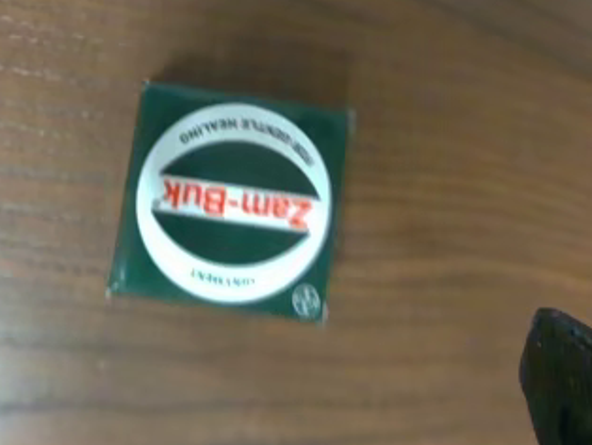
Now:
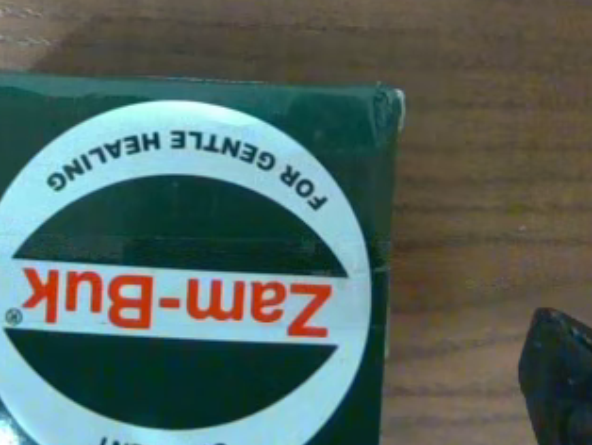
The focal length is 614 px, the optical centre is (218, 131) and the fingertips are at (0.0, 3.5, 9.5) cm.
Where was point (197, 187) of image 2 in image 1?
[252, 147]
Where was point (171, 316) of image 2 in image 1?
[233, 209]
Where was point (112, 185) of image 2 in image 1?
[211, 142]
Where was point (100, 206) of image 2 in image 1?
[204, 152]
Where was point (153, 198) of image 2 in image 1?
[230, 151]
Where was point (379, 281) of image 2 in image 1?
[335, 205]
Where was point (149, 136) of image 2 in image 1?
[231, 120]
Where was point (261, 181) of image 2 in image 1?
[283, 148]
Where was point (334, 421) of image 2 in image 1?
[306, 269]
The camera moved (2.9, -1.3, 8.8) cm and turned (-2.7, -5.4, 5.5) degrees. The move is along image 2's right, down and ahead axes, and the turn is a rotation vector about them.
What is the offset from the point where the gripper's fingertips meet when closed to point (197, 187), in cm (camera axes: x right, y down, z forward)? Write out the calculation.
Match in image 1: (252, 147)
Lens distortion: small
With the camera's turn undone = (252, 147) rotated by (2.7, 5.4, -5.5) degrees = (310, 112)
Parallax in x = 310 - 197 = 113 px
Pixels from centre = 310 - 218 = 92 px
Depth = (focal length · move right - pixels from centre · move ahead) / parallax = (614 · 2.9 - 92 · 8.8) / 113 = (1780.6 - 809.6) / 113 = 971 / 113 = 8.6 cm
Right of the camera = (x - centre x) · depth / focal length = (197 - 218) · 8.6 / 614 = -0.3 cm
Down from the camera = (y - centre y) · depth / focal length = (187 - 131) · 8.6 / 614 = 0.8 cm
From the fingertips = (right, down, depth) - fingertips = (-0.3, 0.8, 8.6) - (0.0, 3.5, 9.5) = (-0.3, -2.7, -0.9) cm
Between the fingers? no
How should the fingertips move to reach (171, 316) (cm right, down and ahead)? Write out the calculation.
Match in image 1: (233, 209)
Lens distortion: small
With the camera's turn undone = (233, 209) rotated by (2.7, 5.4, -5.5) degrees = (297, 176)
Parallax in y = 176 - 316 = -140 px
Pixels from centre = 176 - 131 = 45 px
Depth = (focal length · move down - pixels from centre · move ahead) / parallax = (614 · (-1.3) - 45 · 8.8) / (-140) = (-798.2 - 396) / (-140) = -1194.2 / (-140) = 8.5 cm
Right of the camera = (x - centre x) · depth / focal length = (171 - 218) · 8.5 / 614 = -0.7 cm
Down from the camera = (y - centre y) · depth / focal length = (316 - 131) · 8.5 / 614 = 2.6 cm
From the fingertips = (right, down, depth) - fingertips = (-0.7, 2.6, 8.5) - (0.0, 3.5, 9.5) = (-0.7, -0.9, -1.0) cm
Between the fingers? maybe
